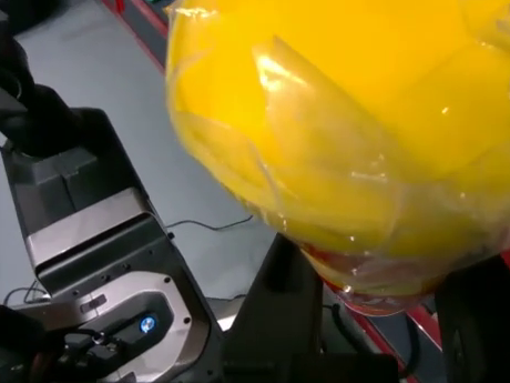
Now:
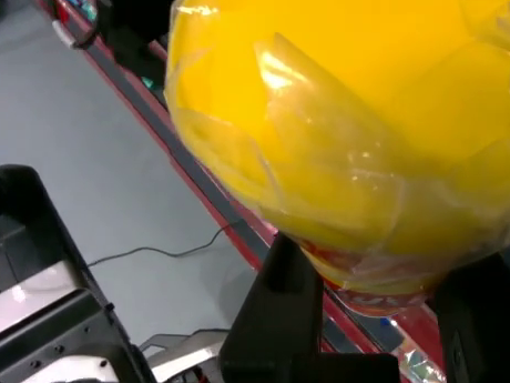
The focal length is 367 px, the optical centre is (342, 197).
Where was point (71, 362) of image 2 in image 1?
[138, 277]
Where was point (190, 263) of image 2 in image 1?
[230, 237]
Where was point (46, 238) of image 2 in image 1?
[115, 166]
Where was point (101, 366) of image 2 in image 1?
[165, 282]
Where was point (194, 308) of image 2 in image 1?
[233, 279]
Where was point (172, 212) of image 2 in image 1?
[214, 188]
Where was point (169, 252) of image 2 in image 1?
[210, 226]
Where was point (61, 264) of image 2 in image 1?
[129, 191]
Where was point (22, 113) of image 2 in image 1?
[81, 95]
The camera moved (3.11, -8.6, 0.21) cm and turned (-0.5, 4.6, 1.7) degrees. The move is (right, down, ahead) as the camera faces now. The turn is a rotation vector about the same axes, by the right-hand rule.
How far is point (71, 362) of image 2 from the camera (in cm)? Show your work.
In image 1: (138, 277)
Lens distortion: small
With the camera's turn undone = (138, 277) rotated by (0.5, -4.6, -1.7) degrees = (101, 284)
Shift in y = 284 - 362 = -78 px
Pixels from centre = 284 - 197 = 87 px
Depth = (focal length * move down - pixels from centre * move ahead) / shift = (367 * (-8.6) - 87 * 0.21) / (-78) = (-3156.2 - 18.27) / (-78) = -3174.47 / (-78) = 40.7 cm
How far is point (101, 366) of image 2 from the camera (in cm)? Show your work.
In image 1: (165, 282)
Lens distortion: small
With the camera's turn undone = (165, 282) rotated by (0.5, -4.6, -1.7) degrees = (130, 288)
Shift in y = 288 - 366 = -78 px
Pixels from centre = 288 - 197 = 91 px
Depth = (focal length * move down - pixels from centre * move ahead) / shift = (367 * (-8.6) - 91 * 0.21) / (-78) = (-3156.2 - 19.11) / (-78) = -3175.31 / (-78) = 40.7 cm
